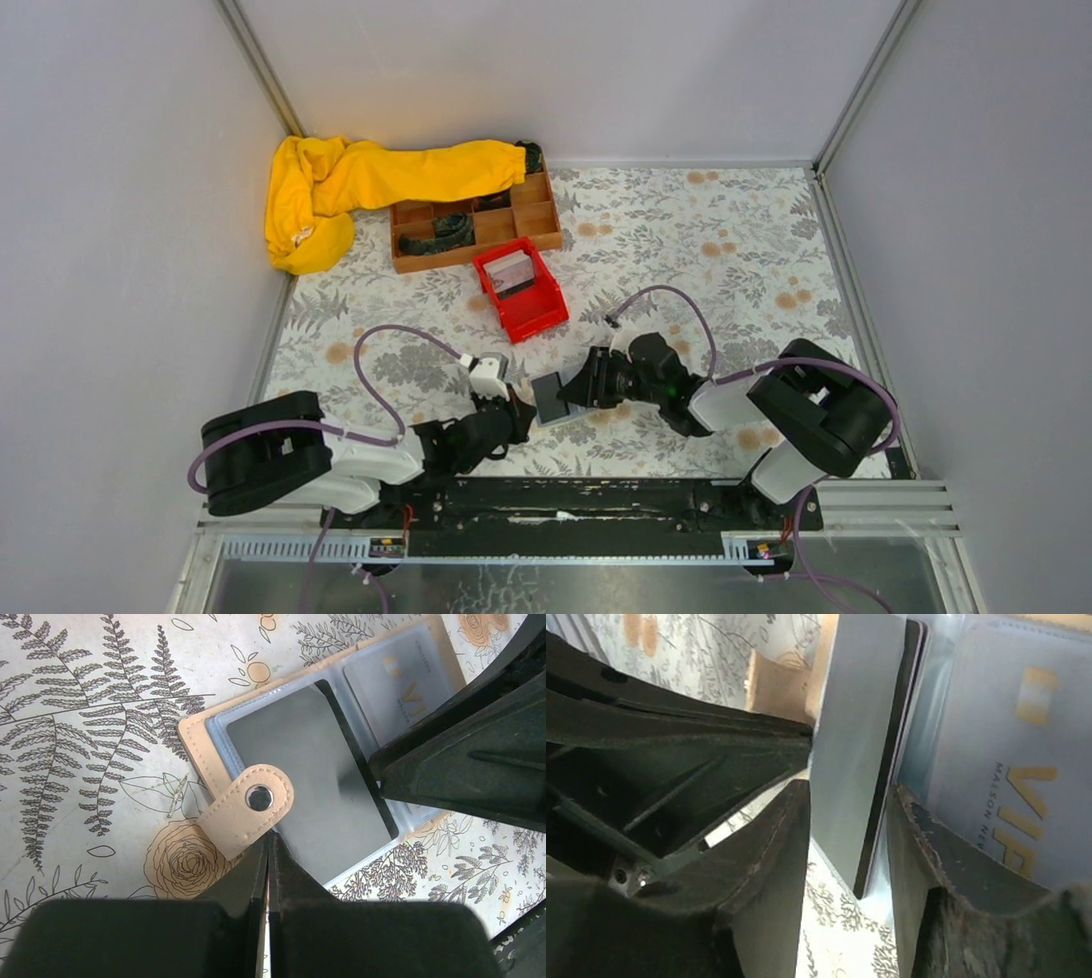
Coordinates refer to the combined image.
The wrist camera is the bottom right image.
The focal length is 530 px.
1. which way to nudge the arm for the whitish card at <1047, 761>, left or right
Right.
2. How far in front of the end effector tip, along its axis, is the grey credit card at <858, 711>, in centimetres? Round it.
3 centimetres.
